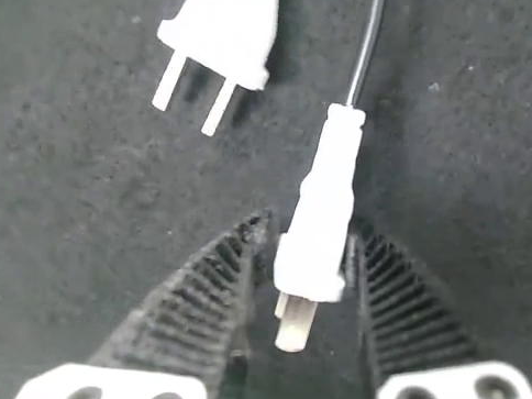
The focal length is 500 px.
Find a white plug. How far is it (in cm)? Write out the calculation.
Location: (310, 251)
Opposite edges: (290, 224), (346, 231)
Span in pixels = sqrt((346 - 290)**2 + (231 - 224)**2) = 56 px
Actual span ~ 1.3 cm
Distance from the camera = focal length * actual span / span in pixels = 500 * 1.3 / 56 = 11.6 cm
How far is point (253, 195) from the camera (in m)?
0.126
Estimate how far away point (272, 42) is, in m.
0.113
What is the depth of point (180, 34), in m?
0.108
